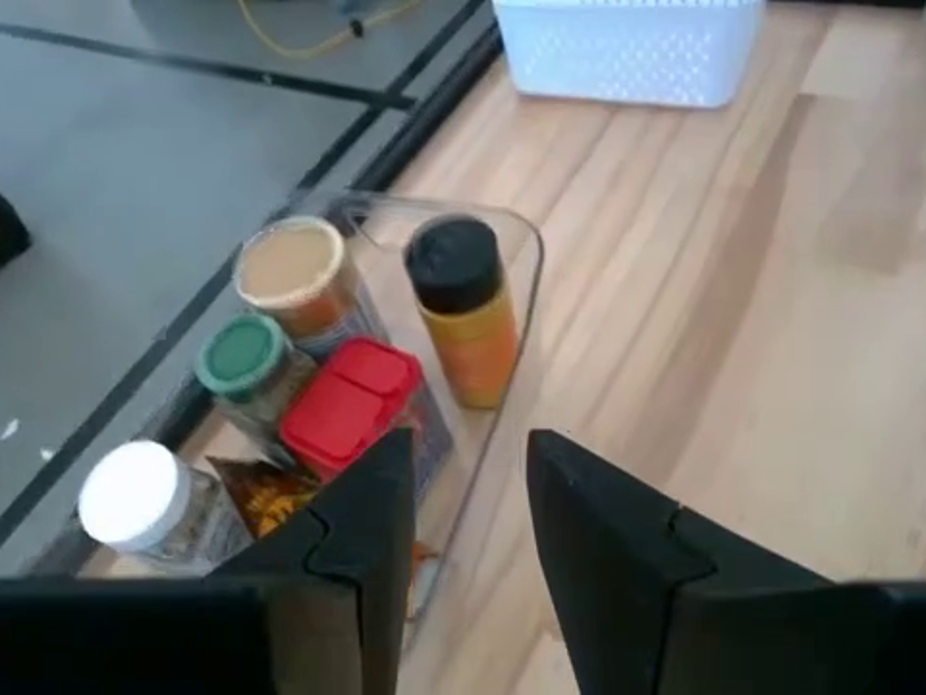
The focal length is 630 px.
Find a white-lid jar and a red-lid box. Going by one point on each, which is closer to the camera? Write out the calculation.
White-lid jar: pixel (157, 510), depth ~ 25.3 cm
Red-lid box: pixel (367, 396), depth ~ 28.9 cm
Compare the depths: 25.3 < 28.9
Closer to the camera: white-lid jar
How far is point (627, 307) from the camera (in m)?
0.384
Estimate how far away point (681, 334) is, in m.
0.365
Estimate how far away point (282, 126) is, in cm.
210.3
